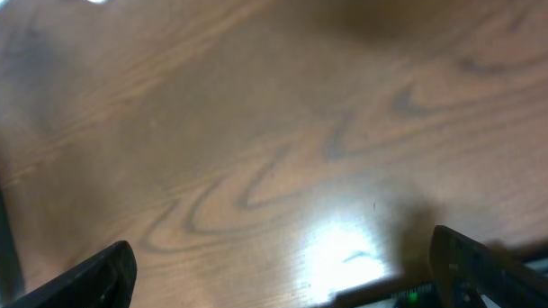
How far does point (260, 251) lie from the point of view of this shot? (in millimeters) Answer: Its depth is about 394 mm.
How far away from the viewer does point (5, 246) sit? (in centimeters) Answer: It's 57.5 cm away.
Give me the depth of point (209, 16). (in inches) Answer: The camera is 16.3 in from point (209, 16).
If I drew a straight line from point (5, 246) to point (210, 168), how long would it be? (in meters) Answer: About 0.493 m.
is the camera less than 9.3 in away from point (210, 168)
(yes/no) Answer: no
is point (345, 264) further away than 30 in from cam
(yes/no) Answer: no
